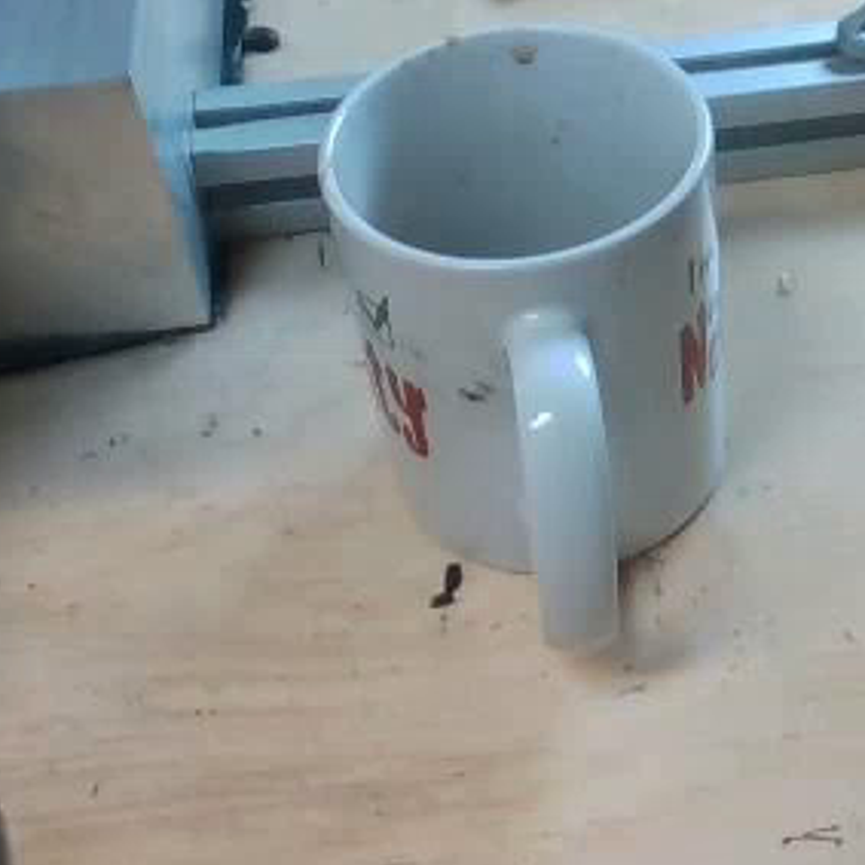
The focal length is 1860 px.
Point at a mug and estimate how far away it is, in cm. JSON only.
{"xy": [530, 285], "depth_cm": 36.4}
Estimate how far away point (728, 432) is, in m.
0.464
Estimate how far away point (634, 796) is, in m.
0.394
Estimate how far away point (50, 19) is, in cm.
45.7
